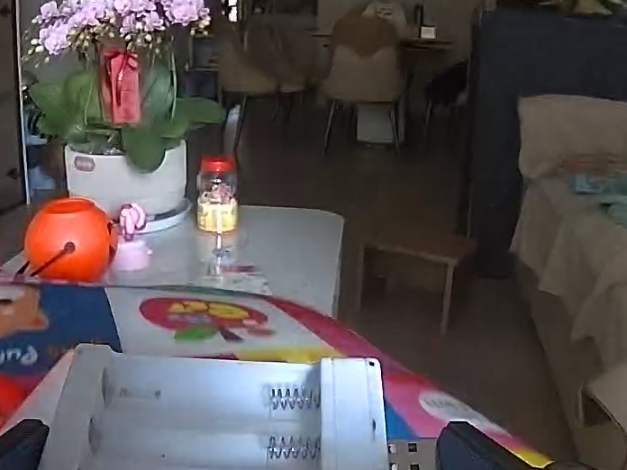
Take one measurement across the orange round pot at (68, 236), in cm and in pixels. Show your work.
Actual size ≈ 14.7 cm
Opposite edges: (23, 239), (115, 239)
Size in the image = 115 - 23 = 92 px
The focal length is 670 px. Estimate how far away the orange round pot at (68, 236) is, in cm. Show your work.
Distance from the camera = focal length × actual size / size in the image = 670 × 14.7 / 92 = 107.1 cm
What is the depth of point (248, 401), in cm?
12.8
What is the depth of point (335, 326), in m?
0.71
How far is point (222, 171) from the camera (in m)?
1.29
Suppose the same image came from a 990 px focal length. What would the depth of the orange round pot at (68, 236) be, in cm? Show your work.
Distance from the camera = focal length × actual size / size in the image = 990 × 14.7 / 92 = 158.2 cm
